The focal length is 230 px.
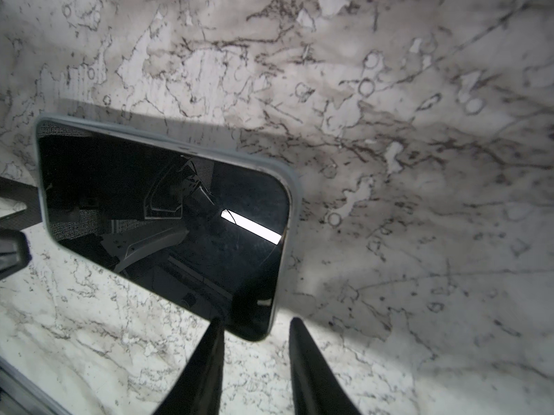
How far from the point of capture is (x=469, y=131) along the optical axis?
0.08 m

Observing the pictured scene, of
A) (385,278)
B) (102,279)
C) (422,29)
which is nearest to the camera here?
(422,29)

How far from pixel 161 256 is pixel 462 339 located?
12.8cm

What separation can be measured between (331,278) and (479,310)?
0.171 ft

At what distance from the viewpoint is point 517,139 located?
0.08 meters

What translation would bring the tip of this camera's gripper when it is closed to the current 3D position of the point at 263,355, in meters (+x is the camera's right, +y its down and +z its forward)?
(0.002, 0.024, 0.027)

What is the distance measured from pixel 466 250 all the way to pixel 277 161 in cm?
7.5

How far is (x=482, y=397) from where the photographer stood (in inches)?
3.91

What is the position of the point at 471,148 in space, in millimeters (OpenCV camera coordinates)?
(64, -18, 82)

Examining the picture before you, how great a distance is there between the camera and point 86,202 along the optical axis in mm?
113

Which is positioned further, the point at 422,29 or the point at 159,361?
the point at 159,361

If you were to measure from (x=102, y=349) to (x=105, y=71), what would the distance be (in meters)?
0.17

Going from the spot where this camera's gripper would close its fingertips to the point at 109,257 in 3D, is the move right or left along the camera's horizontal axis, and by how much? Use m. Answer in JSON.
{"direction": "left", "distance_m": 0.080}

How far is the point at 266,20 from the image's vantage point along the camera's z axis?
8.7cm

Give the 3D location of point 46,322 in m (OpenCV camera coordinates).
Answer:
(-0.182, 0.085, 0.170)

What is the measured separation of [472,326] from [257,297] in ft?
0.27

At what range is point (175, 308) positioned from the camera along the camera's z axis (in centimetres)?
13.1

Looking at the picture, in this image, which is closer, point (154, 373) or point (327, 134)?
point (327, 134)

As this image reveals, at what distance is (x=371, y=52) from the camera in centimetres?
8.2

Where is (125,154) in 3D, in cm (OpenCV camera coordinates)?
(-6.9, -2.3, 9.9)

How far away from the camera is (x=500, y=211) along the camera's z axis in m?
0.08

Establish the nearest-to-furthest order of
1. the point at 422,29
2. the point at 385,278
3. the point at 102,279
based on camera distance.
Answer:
1. the point at 422,29
2. the point at 385,278
3. the point at 102,279

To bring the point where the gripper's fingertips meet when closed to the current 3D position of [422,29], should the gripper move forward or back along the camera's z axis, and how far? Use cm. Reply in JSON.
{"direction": "back", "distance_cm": 1.8}

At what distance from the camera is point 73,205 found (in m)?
0.12

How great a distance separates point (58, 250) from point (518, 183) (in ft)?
0.79

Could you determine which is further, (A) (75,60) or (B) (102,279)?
(B) (102,279)

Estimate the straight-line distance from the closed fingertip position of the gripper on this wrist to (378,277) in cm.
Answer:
5.4
